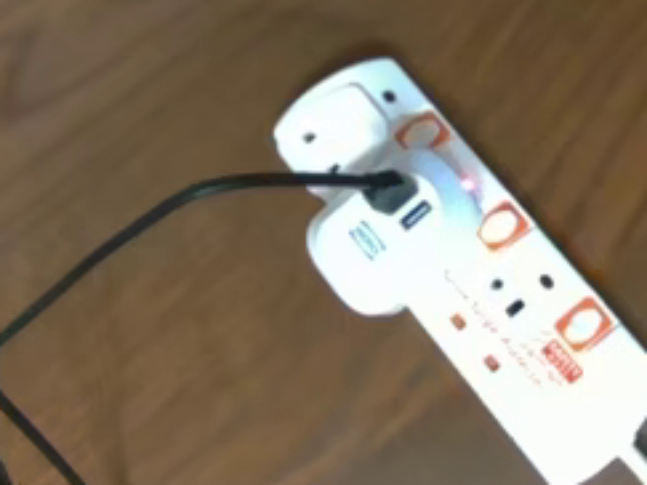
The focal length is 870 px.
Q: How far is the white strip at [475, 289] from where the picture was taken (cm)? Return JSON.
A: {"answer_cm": 37.1}
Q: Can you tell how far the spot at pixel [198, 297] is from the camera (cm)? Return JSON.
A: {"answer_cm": 43.3}
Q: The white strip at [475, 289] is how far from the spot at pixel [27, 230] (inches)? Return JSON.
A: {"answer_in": 9.4}
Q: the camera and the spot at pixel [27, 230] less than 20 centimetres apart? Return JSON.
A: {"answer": false}
